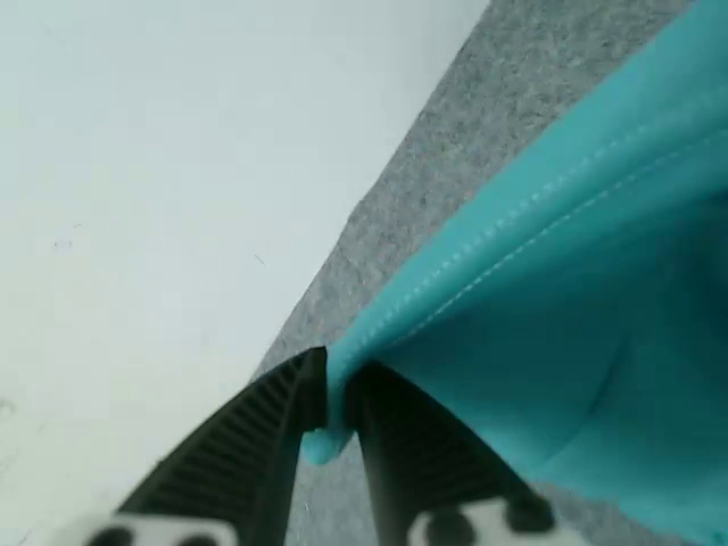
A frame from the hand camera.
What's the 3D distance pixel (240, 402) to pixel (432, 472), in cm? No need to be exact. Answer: 4 centimeters or so.
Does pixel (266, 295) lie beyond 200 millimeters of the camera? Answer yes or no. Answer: Yes.
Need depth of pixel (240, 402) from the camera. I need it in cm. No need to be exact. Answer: 11 centimeters.
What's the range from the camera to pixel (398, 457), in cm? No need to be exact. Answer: Roughly 9 centimeters from the viewpoint.
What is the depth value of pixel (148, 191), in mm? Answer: Depth: 336 millimeters.
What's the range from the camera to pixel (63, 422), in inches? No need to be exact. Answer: Pixel (63, 422) sits about 17 inches away.
